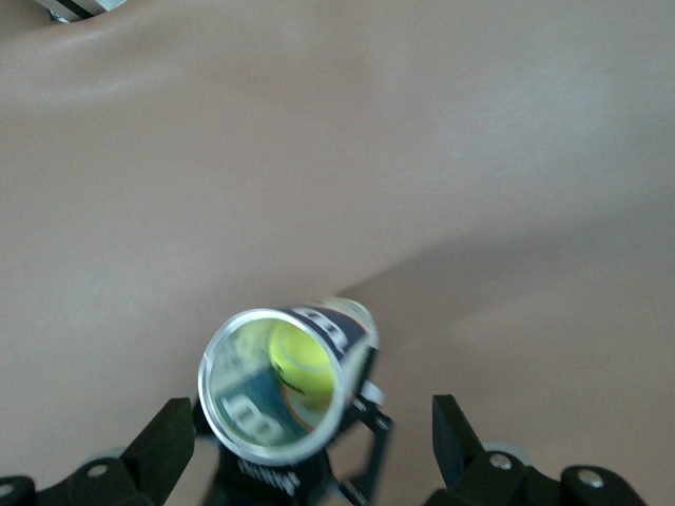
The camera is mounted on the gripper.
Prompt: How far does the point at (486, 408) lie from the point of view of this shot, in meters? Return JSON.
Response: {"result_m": 0.403}

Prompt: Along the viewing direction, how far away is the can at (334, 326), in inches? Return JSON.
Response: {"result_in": 9.2}

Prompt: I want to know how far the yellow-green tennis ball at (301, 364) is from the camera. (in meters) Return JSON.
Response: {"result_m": 0.251}

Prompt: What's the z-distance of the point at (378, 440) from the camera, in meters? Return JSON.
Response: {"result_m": 0.274}

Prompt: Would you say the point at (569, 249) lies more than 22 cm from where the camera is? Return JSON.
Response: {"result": true}

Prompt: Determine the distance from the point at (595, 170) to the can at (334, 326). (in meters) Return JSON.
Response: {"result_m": 0.303}

